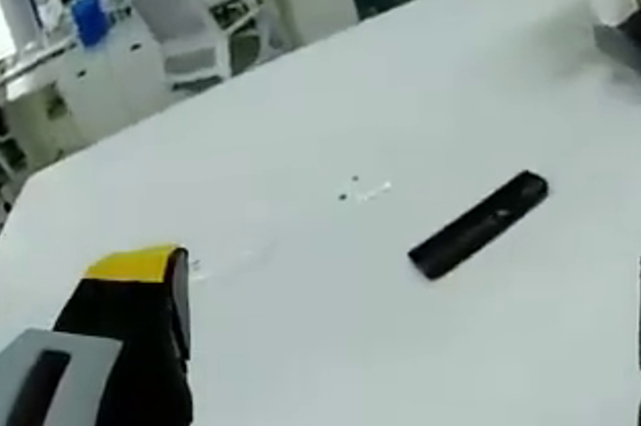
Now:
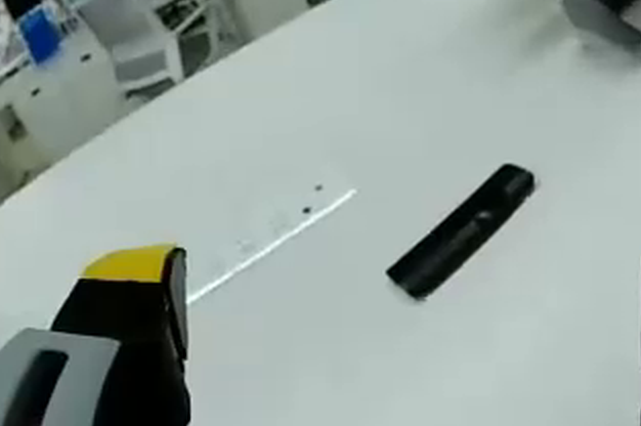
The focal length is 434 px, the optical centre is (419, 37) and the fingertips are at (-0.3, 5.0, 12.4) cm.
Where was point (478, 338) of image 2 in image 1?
[482, 320]
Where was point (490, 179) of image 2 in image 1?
[509, 182]
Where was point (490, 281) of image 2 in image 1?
[499, 270]
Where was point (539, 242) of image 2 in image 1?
[549, 241]
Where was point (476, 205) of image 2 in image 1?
[494, 203]
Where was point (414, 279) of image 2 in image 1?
[432, 263]
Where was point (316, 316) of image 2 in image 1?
[336, 291]
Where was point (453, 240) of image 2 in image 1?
[471, 231]
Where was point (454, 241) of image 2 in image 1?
[472, 232]
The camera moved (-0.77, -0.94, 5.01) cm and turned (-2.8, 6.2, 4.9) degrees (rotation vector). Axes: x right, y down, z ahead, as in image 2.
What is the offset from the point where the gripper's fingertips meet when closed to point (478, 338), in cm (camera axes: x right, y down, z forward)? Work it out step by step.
Same point in image 1: (482, 320)
Lens distortion: too large to triangulate
Depth by eye: about 24.6 cm
Right of the camera: about 4.1 cm
Down from the camera: about 20.8 cm
From the fingertips = (right, down, depth) - fingertips = (4.1, 20.8, 24.6) - (-0.3, 5.0, 12.4) = (4.4, 15.8, 12.2) cm
Would the fingertips close on that exact spot? no
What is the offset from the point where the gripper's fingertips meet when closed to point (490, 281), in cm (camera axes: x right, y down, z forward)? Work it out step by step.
Same point in image 1: (499, 270)
Lens distortion: too large to triangulate
Depth by eye: about 28.7 cm
Right of the camera: about 5.3 cm
Down from the camera: about 18.3 cm
From the fingertips = (right, down, depth) - fingertips = (5.3, 18.3, 28.7) - (-0.3, 5.0, 12.4) = (5.6, 13.3, 16.3) cm
Would the fingertips close on that exact spot? no
